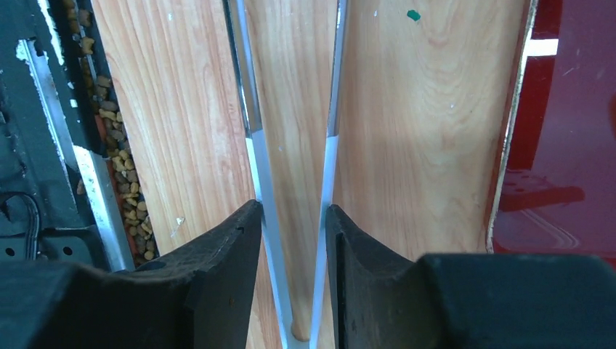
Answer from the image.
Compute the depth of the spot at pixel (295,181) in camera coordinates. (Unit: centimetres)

17.1

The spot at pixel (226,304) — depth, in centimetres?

8.8

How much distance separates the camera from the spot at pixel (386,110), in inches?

6.1

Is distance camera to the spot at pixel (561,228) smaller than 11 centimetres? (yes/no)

no

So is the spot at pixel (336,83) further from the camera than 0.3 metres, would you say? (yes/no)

no

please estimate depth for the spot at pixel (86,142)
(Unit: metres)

0.179

